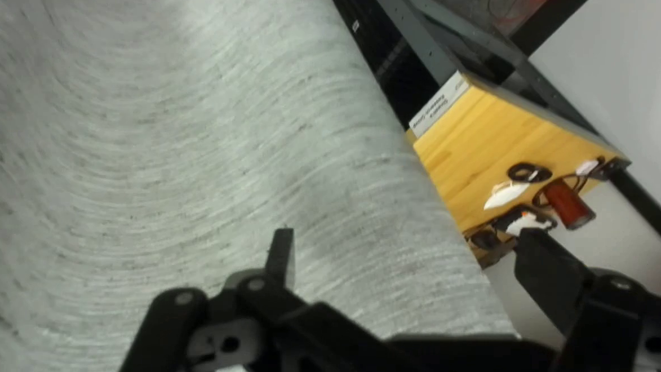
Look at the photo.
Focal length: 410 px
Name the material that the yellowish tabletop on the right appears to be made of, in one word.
Wood
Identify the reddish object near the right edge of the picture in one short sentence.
It is a dark red cylindrical object that looks like a cup or can.
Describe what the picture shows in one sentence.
A tilted view from a gripper camera shows a large grey, streaky surface filling the left and centre, black gripper parts along the bottom, and a wooden tabletop with a red cylinder, black cables and other small items on the right.
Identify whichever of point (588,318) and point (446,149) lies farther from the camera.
point (446,149)
